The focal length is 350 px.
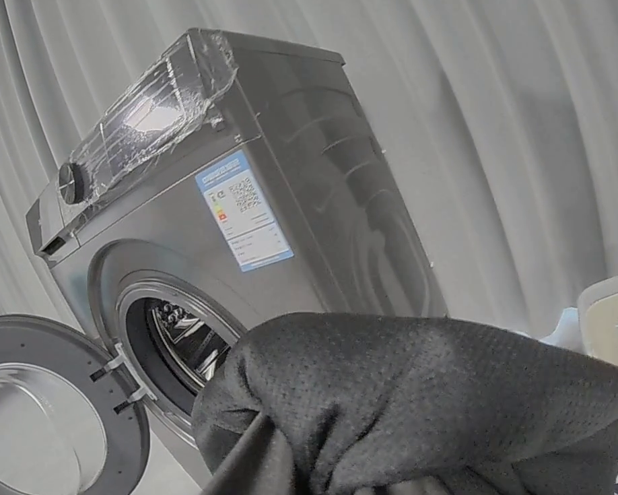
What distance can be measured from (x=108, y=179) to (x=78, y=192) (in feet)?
0.258

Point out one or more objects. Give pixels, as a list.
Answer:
- black cloth (421, 392)

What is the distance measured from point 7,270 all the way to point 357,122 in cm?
259.3

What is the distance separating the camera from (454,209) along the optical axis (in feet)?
2.748

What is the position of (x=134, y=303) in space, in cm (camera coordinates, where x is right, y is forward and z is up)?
(-27.4, 52.3, -9.3)

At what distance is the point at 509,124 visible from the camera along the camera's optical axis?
2.258ft

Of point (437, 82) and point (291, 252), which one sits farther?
point (437, 82)

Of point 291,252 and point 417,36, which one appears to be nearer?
point 291,252

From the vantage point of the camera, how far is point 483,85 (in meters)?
0.660

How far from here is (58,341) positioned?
1.784 ft

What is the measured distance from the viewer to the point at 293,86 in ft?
1.312

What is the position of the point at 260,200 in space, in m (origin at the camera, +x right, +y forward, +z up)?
(-0.044, 0.315, 0.043)

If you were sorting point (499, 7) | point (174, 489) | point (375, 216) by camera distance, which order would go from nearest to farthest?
point (375, 216) < point (499, 7) < point (174, 489)

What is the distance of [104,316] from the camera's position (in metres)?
0.587

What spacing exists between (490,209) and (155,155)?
0.728 m

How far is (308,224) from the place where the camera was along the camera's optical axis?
34.5 cm

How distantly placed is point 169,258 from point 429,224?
2.031 feet

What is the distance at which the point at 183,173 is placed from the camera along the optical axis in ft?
1.117
